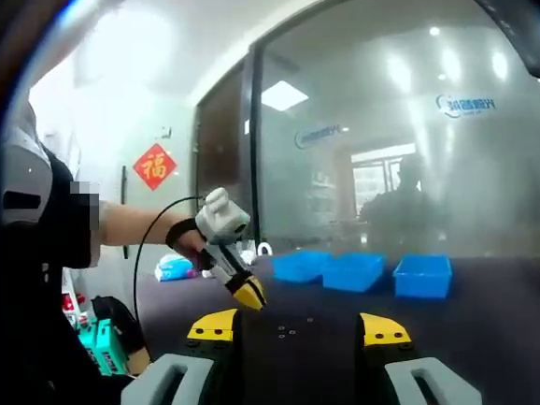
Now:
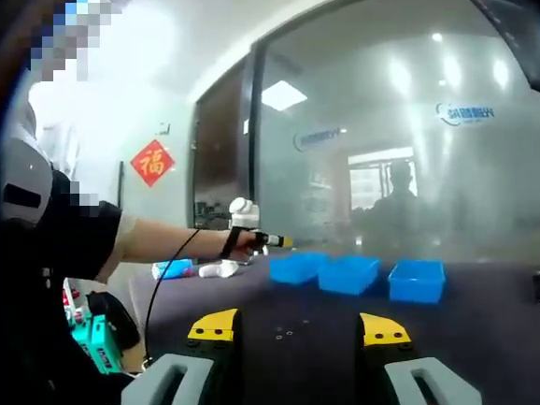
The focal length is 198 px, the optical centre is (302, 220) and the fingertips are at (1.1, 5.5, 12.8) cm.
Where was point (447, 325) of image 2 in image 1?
[454, 321]
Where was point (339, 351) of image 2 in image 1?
[340, 350]
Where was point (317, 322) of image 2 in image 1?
[320, 320]
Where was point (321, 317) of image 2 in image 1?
[325, 315]
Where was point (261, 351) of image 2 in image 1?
[262, 350]
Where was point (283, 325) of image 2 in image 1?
[287, 324]
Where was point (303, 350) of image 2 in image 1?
[305, 349]
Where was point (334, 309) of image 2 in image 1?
[339, 307]
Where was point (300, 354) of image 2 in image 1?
[302, 354]
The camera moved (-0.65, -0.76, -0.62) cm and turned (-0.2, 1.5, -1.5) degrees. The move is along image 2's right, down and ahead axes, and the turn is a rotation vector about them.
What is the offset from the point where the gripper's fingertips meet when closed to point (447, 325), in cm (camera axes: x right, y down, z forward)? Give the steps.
In image 1: (454, 321)
Lens distortion: too large to triangulate
Depth by eye ≈ 21.9 cm
Right of the camera ≈ 22.9 cm
Down from the camera ≈ 16.7 cm
Offset = (right, down, depth) - fingertips = (22.9, 16.7, 21.9) - (1.1, 5.5, 12.8) = (21.8, 11.2, 9.1) cm
If I closed now, would that point be between the fingertips? no
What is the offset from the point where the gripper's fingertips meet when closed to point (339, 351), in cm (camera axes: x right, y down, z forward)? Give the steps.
In image 1: (340, 350)
Lens distortion: too large to triangulate
Depth by eye ≈ 22.2 cm
Right of the camera ≈ 4.9 cm
Down from the camera ≈ 17.6 cm
Offset = (right, down, depth) - fingertips = (4.9, 17.6, 22.2) - (1.1, 5.5, 12.8) = (3.8, 12.1, 9.4) cm
If I closed now, would that point be between the fingertips? no
